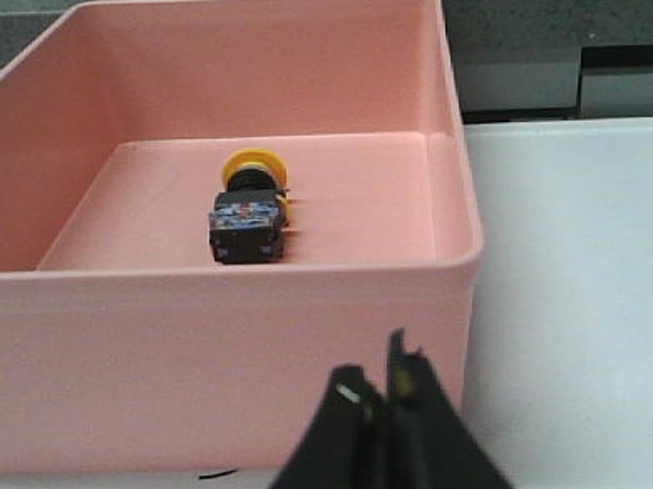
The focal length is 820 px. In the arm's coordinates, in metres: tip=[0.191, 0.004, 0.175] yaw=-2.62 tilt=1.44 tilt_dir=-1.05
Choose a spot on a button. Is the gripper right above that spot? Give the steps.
Button: pixel (250, 211)
Going straight down, the gripper lands: below the image
Offset right in the image ≈ -0.075 m
Offset up in the image ≈ 0.295 m
Image right, in the arm's axes = (cos(yaw), sin(yaw)) = (cos(-2.62), sin(-2.62)) = (-0.867, -0.498)
Image up, in the arm's axes = (-sin(yaw), cos(yaw)) = (0.498, -0.867)
Move = offset right × image right + offset up × image up = -0.075 × (-0.867, -0.498) + 0.295 × (0.498, -0.867) = (0.212, -0.218) m
Goal = tip + move = (0.191, 0.004) + (0.212, -0.218) = (0.403, -0.214) m
Distance to move = √(0.212² + (-0.218)²) = 0.304 m
Lined up (within 0.02 m)? 0.304 ≥ 0.02, so no
